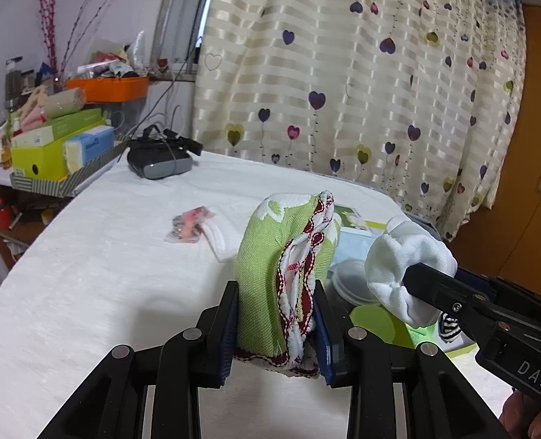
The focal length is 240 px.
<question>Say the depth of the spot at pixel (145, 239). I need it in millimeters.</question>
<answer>314 mm.</answer>
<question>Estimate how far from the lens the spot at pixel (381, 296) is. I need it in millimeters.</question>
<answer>125 mm.</answer>
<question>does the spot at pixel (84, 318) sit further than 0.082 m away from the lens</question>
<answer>Yes.</answer>
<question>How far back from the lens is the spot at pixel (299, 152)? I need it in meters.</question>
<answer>0.831 m.</answer>
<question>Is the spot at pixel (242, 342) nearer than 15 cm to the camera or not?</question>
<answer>Yes.</answer>
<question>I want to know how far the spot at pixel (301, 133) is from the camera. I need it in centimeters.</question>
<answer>79.5 cm.</answer>
